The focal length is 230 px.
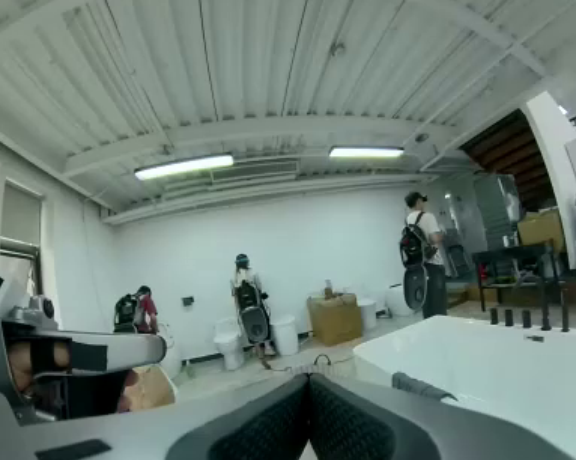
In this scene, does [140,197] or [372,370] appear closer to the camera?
[372,370]

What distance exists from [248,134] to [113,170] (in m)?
1.88

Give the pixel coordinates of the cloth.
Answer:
(420, 391)

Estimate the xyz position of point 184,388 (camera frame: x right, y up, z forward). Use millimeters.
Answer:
(-1320, -1868, 2264)

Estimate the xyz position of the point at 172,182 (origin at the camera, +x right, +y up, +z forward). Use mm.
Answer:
(-1810, 770, 3450)

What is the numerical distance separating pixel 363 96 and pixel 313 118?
2.081 ft

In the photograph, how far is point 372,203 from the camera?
4368mm

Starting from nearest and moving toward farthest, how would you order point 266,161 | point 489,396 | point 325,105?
point 489,396
point 325,105
point 266,161

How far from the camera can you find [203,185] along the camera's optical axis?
3501 millimetres

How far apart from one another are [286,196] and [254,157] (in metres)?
1.20

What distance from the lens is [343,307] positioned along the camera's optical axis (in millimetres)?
2967

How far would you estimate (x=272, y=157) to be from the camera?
305.2 cm

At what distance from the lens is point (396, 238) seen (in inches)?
167.19

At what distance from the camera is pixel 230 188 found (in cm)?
353.9

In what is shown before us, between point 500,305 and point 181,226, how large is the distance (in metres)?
5.17

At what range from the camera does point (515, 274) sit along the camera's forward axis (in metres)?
2.20

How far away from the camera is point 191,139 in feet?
7.86

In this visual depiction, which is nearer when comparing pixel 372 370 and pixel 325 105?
pixel 372 370
